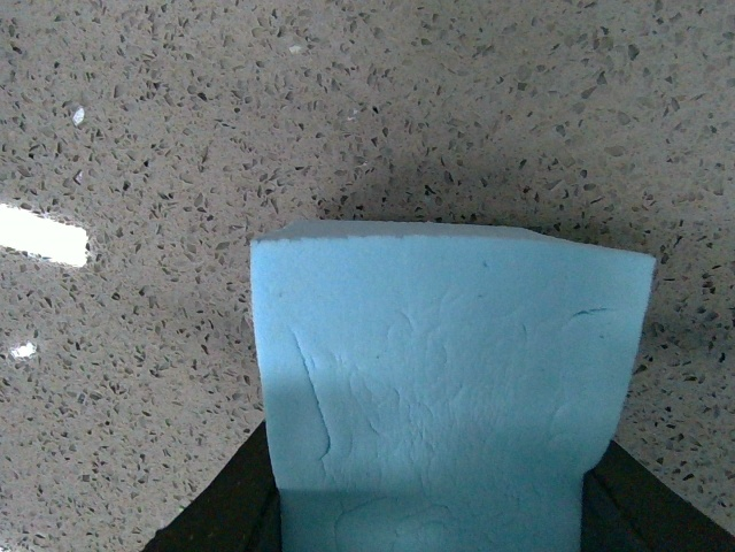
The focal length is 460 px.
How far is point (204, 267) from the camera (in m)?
0.132
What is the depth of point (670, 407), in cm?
12.3
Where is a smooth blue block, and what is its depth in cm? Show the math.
Pixel: (445, 362)
Endpoints: (263, 386), (627, 386)
Apparent size = 627 − 263 = 364 px
Real size ≈ 5.3 cm
Distance from the camera = focal length × real size ÷ apparent size = 460 × 5.3 ÷ 364 = 6.7 cm
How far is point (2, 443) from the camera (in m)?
0.148
